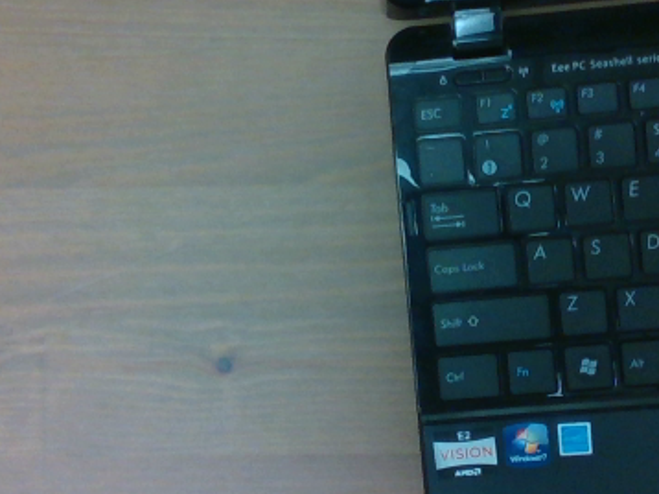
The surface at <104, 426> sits 36 cm from the camera.
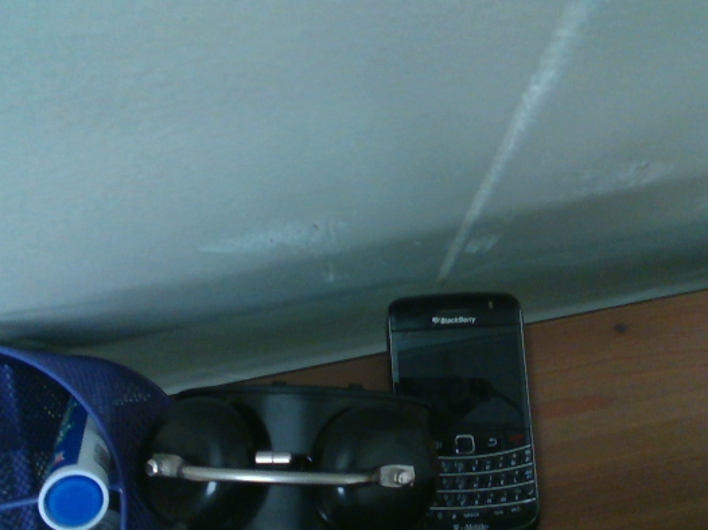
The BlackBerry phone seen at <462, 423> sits 34 cm from the camera.
